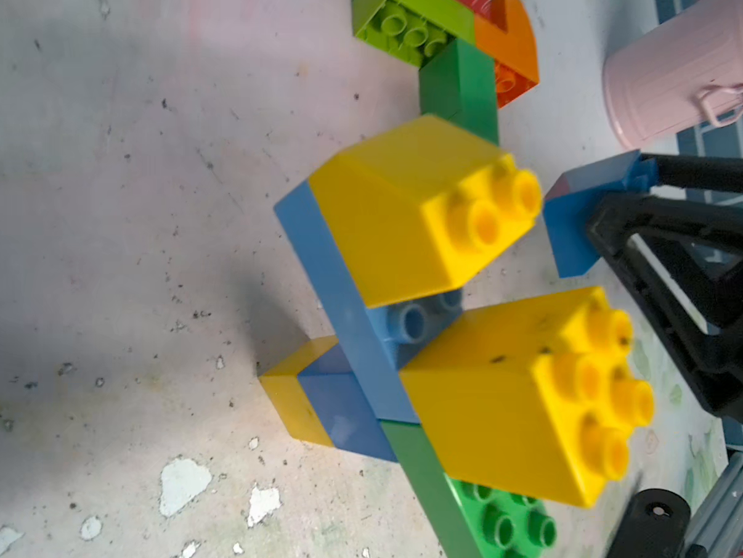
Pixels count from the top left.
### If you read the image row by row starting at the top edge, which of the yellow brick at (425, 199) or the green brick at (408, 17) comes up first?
the green brick

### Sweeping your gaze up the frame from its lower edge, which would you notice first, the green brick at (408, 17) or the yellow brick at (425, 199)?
the yellow brick

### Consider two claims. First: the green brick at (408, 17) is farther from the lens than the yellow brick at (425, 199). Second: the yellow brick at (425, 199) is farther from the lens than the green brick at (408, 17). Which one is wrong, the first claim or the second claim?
the second claim

